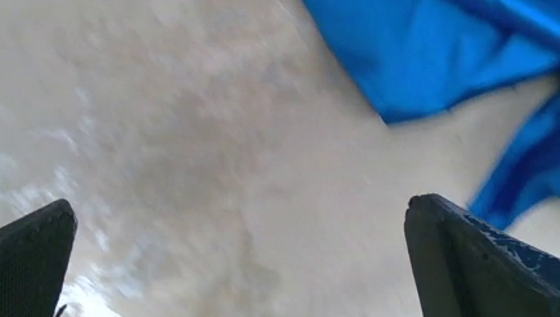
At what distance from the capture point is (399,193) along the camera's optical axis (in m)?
0.296

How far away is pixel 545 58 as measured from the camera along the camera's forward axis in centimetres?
28.5

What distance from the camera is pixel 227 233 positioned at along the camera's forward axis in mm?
280

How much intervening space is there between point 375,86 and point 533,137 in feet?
0.339

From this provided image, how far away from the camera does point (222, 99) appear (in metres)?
0.283

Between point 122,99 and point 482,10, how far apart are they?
7.33 inches

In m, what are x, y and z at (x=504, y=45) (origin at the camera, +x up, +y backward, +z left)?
(0.058, -0.282, -0.116)

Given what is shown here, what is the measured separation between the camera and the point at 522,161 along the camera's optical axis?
0.993ft

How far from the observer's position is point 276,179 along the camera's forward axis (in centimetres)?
28.5

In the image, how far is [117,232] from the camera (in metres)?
0.271

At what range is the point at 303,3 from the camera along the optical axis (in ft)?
0.962

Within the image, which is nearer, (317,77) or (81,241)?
(81,241)

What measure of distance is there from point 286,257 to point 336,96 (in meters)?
0.087

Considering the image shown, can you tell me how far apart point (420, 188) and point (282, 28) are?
0.112 metres

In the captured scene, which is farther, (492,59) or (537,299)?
(492,59)

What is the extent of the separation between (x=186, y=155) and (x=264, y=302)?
0.083 metres

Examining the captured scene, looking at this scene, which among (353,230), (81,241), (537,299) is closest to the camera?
(537,299)

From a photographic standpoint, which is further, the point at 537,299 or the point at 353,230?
the point at 353,230

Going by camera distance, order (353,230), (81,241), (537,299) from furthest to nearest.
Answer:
(353,230)
(81,241)
(537,299)

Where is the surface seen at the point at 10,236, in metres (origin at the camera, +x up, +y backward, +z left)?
(-0.016, -0.115, 0.055)

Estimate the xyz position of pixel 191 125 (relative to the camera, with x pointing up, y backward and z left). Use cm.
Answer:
(1.7, -28.0, 4.5)

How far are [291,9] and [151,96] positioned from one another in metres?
0.087

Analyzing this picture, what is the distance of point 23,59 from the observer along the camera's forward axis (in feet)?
0.878
